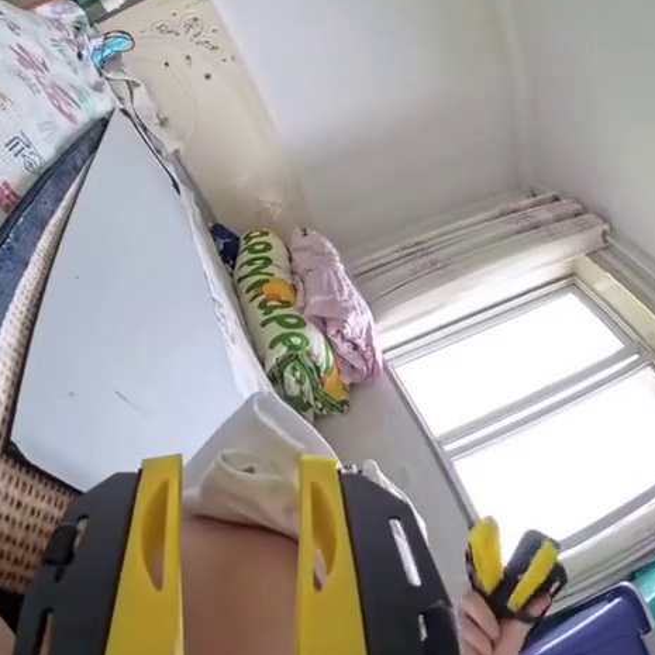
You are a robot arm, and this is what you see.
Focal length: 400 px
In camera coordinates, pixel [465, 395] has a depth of 334 cm.
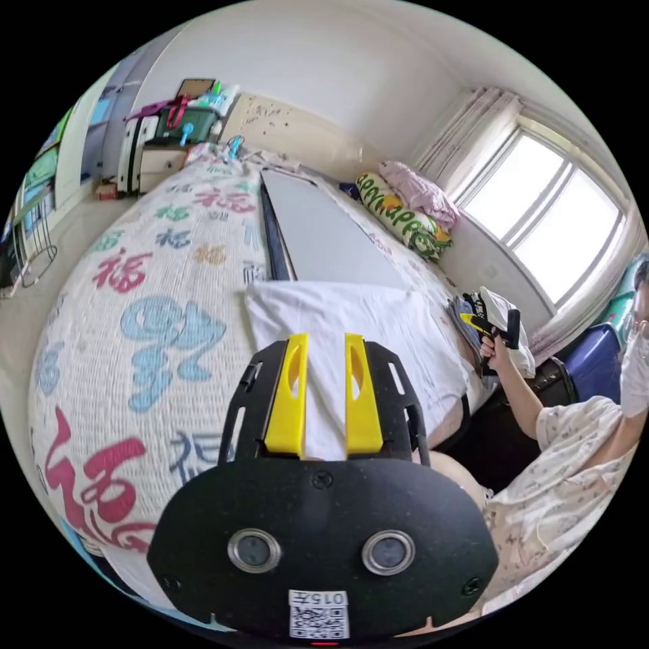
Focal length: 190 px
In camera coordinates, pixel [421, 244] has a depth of 201 cm.
